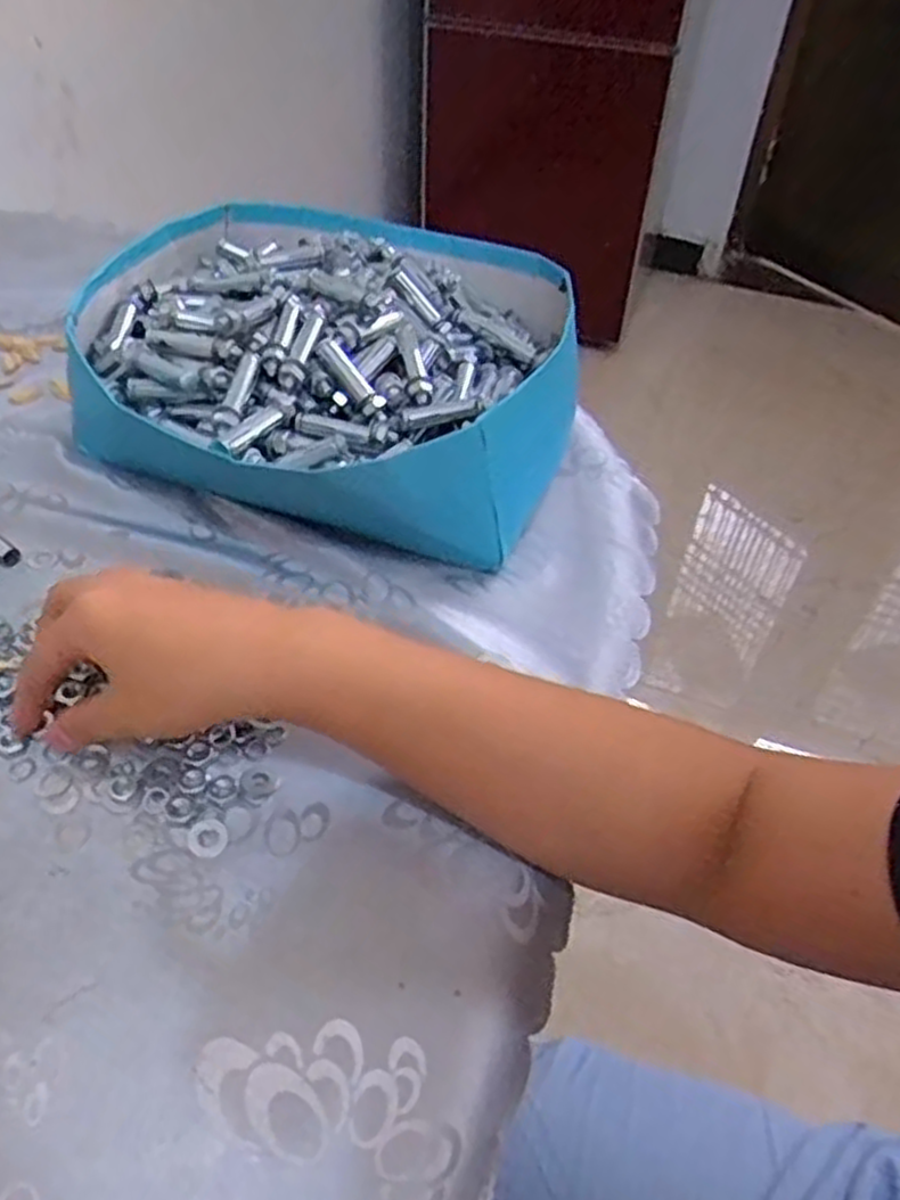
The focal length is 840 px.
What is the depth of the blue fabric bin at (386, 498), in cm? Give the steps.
Opposite edges: (68, 309), (570, 433)
Real size ≈ 32.5 cm
Apparent size = √((570 − 68)² + (433 − 309)²) = 517 px
Distance from the camera = focal length × real size / apparent size = 840 × 32.5 / 517 = 52.8 cm
